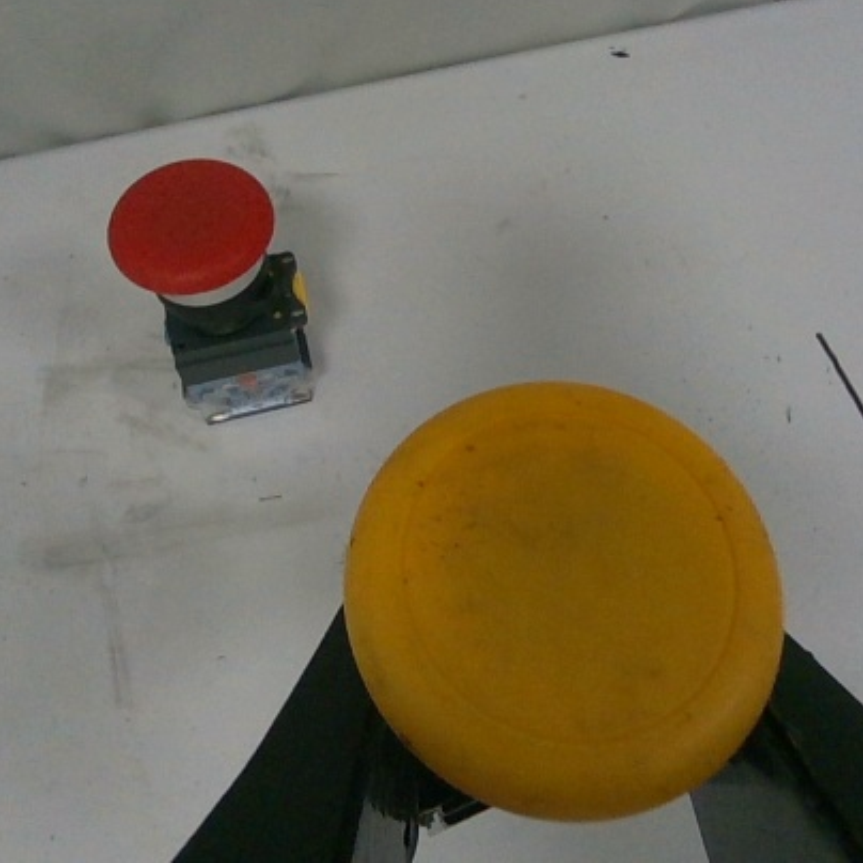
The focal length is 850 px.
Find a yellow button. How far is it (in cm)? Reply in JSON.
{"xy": [567, 605], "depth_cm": 6.7}
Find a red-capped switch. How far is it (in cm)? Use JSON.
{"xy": [193, 227], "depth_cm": 19.6}
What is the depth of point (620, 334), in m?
0.27
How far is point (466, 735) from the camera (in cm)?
6.3
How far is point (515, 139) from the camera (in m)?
0.31
